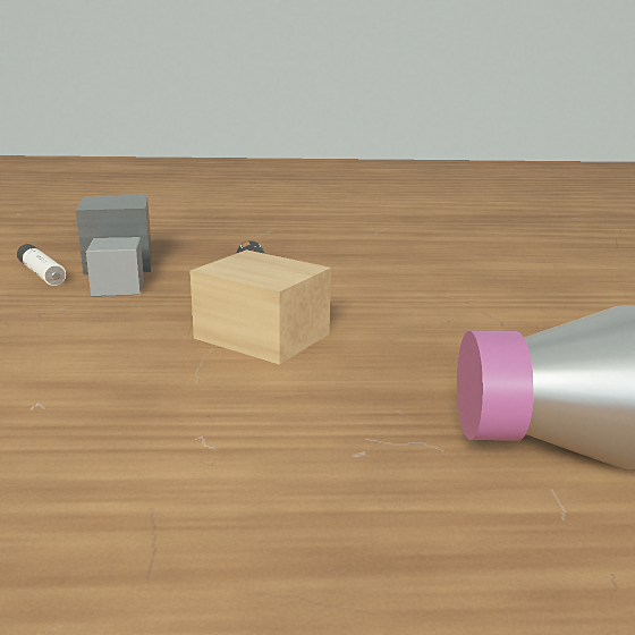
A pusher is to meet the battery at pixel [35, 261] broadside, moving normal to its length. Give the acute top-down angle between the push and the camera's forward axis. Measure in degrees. about 52 degrees
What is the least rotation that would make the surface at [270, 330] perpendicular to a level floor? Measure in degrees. about 0 degrees
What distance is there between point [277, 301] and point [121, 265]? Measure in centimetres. about 10.2 centimetres
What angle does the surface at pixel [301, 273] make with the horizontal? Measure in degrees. about 1 degree
